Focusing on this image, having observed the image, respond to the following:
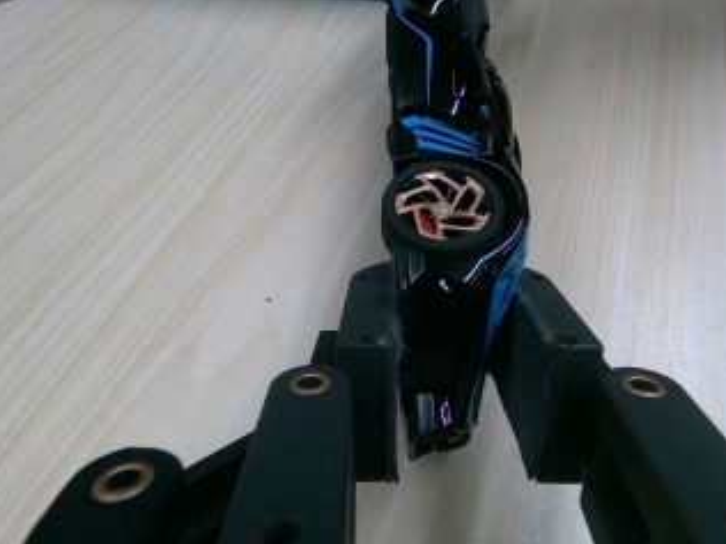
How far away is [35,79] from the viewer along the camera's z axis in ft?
0.842

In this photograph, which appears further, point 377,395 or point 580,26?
point 580,26

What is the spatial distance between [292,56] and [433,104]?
16.0 centimetres

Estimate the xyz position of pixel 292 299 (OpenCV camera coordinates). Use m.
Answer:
(-0.022, 0.009, 0.160)

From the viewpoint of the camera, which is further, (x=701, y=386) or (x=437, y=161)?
(x=701, y=386)

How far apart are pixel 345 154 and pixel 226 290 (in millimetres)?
71

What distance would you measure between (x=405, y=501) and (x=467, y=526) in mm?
16

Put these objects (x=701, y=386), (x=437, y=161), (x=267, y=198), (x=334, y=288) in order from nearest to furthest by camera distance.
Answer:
(x=437, y=161)
(x=701, y=386)
(x=334, y=288)
(x=267, y=198)

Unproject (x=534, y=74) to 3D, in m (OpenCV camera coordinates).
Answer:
(0.076, -0.087, 0.214)

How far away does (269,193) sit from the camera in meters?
0.189

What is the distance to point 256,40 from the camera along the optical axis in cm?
25.6

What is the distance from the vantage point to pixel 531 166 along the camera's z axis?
0.595 feet

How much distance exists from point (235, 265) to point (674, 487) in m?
0.145

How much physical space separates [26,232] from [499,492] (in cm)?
18.6

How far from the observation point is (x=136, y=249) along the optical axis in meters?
0.181

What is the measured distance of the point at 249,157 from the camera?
0.203 m

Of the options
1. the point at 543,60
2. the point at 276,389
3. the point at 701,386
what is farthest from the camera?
the point at 543,60

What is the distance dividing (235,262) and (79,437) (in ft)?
0.218

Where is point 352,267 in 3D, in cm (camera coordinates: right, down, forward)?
(-0.3, -0.2, 16.5)

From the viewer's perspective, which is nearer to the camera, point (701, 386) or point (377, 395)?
point (377, 395)

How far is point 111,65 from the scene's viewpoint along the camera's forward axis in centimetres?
25.6

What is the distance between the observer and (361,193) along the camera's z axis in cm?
18.4

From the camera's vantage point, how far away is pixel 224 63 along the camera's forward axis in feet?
0.807
